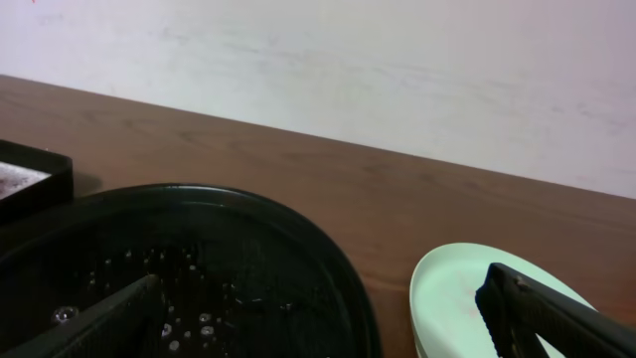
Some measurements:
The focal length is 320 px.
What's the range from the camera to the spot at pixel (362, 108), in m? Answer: 0.591 m.
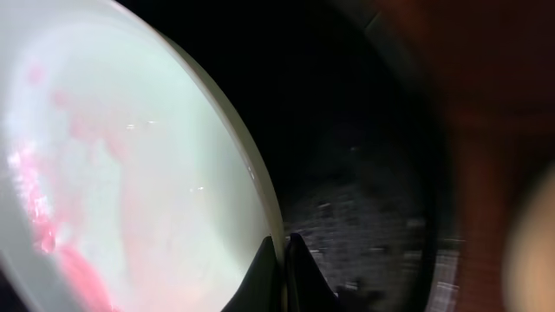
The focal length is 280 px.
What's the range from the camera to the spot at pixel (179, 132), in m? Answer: 0.100 m.
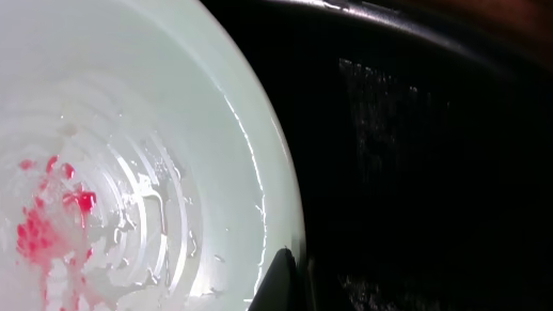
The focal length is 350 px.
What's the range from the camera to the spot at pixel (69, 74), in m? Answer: 0.120 m.
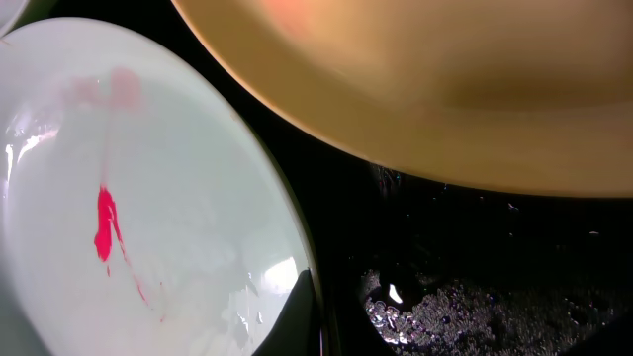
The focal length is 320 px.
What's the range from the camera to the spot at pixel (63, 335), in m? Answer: 0.153 m.
